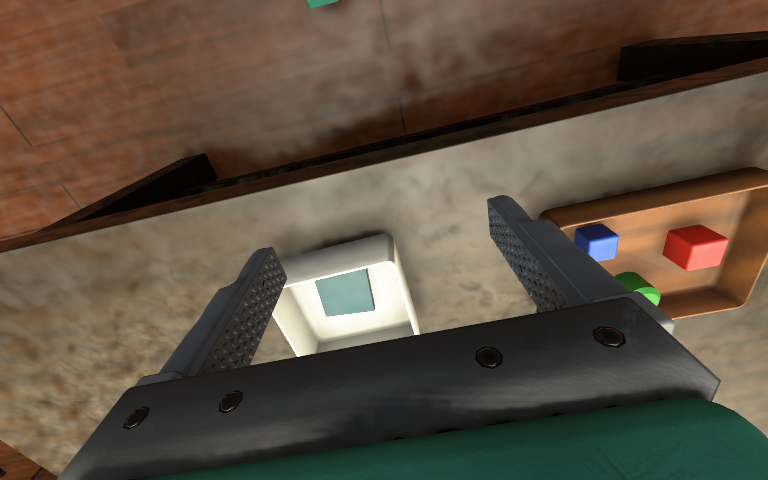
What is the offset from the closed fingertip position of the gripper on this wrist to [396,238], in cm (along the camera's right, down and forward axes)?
(1.6, -0.2, 20.0)

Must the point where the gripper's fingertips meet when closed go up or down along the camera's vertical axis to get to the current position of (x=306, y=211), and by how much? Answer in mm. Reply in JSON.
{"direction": "up", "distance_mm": 31}

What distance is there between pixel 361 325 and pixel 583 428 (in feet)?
1.260

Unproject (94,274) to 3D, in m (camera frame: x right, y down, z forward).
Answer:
(-0.340, 0.041, 0.368)

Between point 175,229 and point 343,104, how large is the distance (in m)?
0.770

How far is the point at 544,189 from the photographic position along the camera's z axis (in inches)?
12.90

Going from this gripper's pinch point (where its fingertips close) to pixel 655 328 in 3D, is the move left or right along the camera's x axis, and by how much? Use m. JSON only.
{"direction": "right", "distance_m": 0.048}

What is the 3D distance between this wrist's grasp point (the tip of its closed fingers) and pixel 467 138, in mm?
205

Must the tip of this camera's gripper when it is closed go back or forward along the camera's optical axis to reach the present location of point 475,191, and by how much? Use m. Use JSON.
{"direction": "forward", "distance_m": 0.174}

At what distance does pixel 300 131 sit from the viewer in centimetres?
102.0

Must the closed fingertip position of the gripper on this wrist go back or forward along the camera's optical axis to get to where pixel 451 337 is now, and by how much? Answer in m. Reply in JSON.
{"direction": "back", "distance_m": 0.090}

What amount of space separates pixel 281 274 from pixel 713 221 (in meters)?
0.459

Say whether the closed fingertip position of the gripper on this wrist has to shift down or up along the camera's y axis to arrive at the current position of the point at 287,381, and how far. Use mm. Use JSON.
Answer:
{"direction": "down", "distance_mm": 28}

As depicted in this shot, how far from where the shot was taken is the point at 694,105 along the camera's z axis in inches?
11.40

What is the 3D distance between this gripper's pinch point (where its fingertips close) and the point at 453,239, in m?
0.218

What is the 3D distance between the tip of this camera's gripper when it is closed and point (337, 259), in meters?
0.178

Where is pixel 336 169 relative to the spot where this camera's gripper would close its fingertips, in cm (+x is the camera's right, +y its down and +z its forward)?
(-4.7, -7.3, 17.0)

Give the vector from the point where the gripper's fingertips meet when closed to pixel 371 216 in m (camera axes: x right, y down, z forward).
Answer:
(-0.012, -0.026, 0.186)

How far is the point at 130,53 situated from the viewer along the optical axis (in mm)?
903

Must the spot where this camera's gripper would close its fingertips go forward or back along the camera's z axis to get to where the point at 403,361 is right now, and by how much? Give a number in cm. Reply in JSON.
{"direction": "back", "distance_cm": 9.3}
